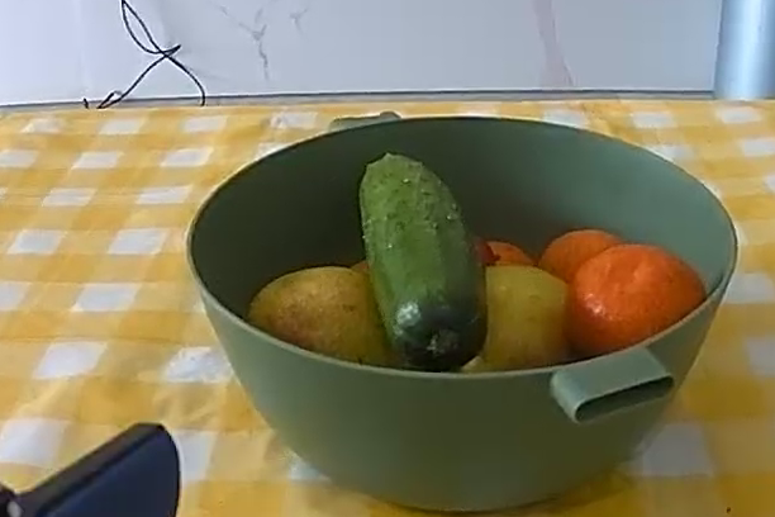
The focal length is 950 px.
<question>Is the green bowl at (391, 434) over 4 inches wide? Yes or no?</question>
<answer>yes</answer>
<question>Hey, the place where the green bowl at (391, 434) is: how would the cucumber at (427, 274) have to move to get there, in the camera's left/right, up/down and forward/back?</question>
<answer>left: 0.4 inches / down: 1.8 inches / back: 0.7 inches</answer>
